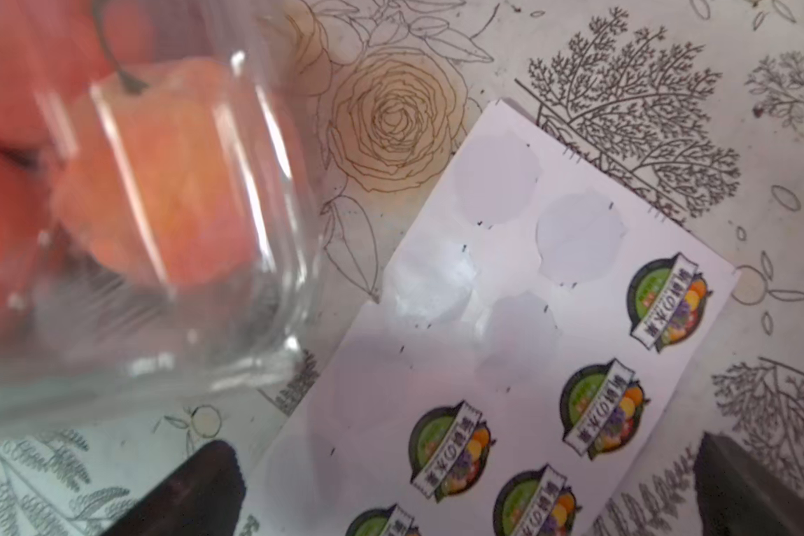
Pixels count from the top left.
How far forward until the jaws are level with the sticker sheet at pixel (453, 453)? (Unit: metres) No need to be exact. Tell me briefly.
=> 0.02 m ahead.
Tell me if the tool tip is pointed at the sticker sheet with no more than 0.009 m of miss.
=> No.
